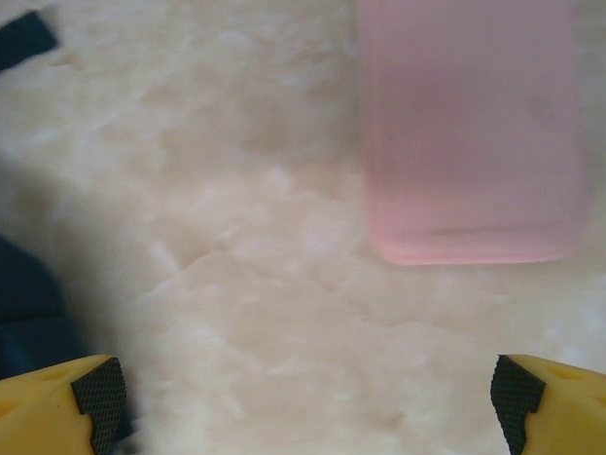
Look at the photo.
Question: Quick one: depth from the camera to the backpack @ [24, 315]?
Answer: Somewhere near 7.5 inches.

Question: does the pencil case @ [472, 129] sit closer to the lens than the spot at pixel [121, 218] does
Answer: yep

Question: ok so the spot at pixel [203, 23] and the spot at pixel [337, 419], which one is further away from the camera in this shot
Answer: It's the spot at pixel [203, 23].

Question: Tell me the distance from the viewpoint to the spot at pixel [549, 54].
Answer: About 7.3 inches from the camera.

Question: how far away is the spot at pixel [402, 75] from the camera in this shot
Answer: The spot at pixel [402, 75] sits about 8.1 inches away.

